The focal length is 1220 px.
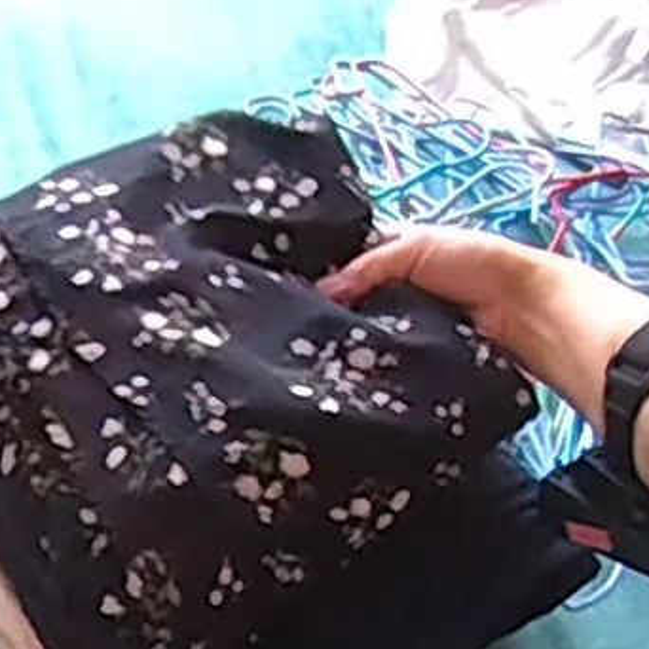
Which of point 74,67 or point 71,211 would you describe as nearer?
point 71,211

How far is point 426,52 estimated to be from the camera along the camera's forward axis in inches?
43.70

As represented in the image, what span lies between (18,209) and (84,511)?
163 mm

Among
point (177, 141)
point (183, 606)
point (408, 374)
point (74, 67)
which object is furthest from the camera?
point (74, 67)

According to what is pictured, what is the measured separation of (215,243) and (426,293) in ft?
0.349

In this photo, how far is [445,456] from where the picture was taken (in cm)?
56.0

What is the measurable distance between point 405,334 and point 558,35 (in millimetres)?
546

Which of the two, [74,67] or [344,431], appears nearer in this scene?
[344,431]

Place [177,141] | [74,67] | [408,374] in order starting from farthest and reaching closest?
[74,67] → [177,141] → [408,374]

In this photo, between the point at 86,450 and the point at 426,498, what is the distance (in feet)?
0.507

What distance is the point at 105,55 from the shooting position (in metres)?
1.047

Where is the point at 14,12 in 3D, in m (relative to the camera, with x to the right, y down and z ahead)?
(-0.274, -0.276, 1.085)

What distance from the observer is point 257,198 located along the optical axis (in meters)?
0.621

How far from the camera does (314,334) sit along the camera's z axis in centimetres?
57.0

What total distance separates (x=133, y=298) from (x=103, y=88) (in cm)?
49.9

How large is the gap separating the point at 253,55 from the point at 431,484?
23.16 inches

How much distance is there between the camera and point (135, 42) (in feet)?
3.515

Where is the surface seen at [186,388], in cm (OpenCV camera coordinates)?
(-6.0, 2.8, 53.4)

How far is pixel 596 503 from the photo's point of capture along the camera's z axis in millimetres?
523

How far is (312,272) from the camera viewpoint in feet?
2.038

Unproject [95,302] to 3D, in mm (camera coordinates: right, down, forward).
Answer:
(-103, -10, 555)

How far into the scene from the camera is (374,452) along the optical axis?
0.549m
